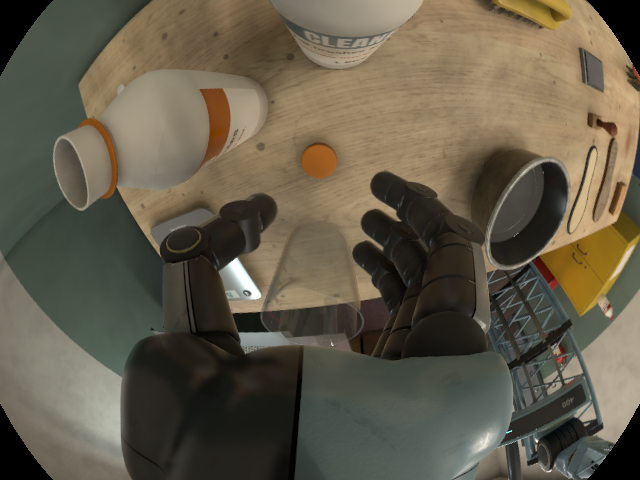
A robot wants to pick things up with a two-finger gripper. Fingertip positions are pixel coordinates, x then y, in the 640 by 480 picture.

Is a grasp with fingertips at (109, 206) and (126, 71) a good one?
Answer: Yes

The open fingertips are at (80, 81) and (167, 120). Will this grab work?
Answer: No

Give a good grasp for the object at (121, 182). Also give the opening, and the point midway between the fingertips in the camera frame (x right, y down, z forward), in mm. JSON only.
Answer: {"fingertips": [[107, 95], [141, 190]], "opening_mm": 57, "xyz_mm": [-99, -49, 68]}

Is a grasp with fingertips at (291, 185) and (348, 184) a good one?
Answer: No

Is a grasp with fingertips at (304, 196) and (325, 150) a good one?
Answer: No

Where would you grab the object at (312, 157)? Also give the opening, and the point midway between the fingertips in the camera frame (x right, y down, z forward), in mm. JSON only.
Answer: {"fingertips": [[294, 155], [343, 162]], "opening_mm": 64, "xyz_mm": [-1, -102, 260]}

